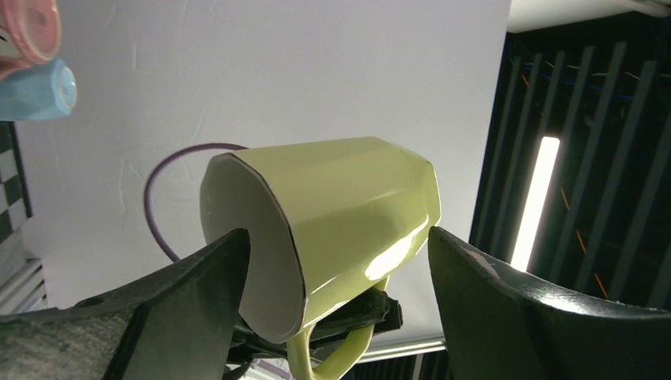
[INFO] sideways move to the pink patterned mug at (33, 21) (m): left by 0.270
[INFO] the pink patterned mug at (33, 21) approach depth from the jaw tips (m): 0.230
